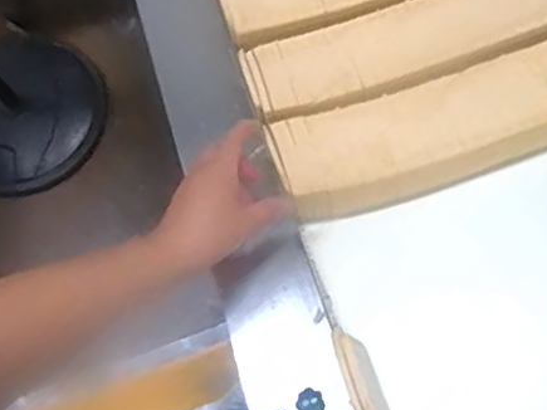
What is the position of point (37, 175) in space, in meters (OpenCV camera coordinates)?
(-0.555, -0.072, 1.714)

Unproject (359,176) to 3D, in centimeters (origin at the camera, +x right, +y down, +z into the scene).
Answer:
(7.1, -2.4, 58.3)

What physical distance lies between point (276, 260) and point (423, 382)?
16.5 cm

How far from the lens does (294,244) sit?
616mm

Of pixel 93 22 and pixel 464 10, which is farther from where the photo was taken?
pixel 93 22

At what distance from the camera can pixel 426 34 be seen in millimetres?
635

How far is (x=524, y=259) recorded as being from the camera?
660mm

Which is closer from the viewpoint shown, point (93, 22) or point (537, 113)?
point (537, 113)

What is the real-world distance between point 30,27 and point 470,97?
1463 mm

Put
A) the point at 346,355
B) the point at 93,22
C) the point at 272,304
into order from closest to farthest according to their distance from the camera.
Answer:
the point at 346,355 → the point at 272,304 → the point at 93,22

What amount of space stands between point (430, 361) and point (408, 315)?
4.5 centimetres

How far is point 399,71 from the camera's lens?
2.049 feet

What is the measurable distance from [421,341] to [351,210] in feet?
0.439

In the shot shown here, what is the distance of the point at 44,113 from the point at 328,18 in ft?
4.124

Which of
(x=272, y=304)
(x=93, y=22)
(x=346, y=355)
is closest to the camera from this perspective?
(x=346, y=355)

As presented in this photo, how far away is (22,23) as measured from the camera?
5.795 ft

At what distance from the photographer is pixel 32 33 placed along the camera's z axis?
1792 millimetres

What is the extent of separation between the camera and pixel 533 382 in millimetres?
617

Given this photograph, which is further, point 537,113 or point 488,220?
point 488,220

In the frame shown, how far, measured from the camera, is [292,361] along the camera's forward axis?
0.590 meters

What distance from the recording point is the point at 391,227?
67.6cm

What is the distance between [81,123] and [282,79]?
1.200 meters

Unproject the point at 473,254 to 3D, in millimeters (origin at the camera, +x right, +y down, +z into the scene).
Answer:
(189, 46, 670)
